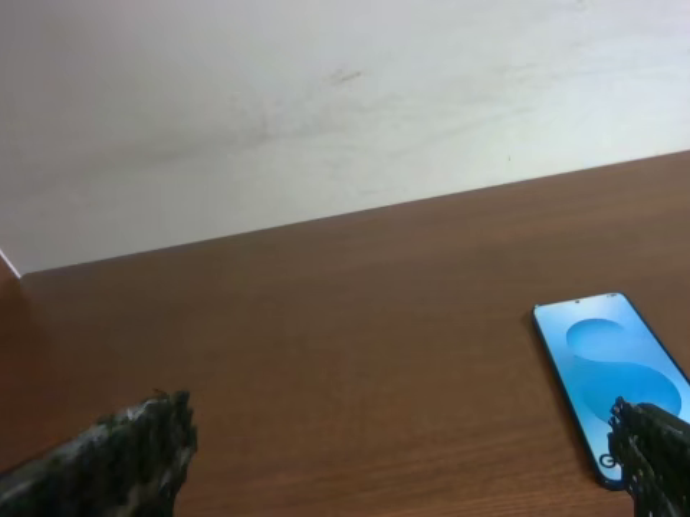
Distance from the fingertips to the phone at (614, 364): 258 mm.
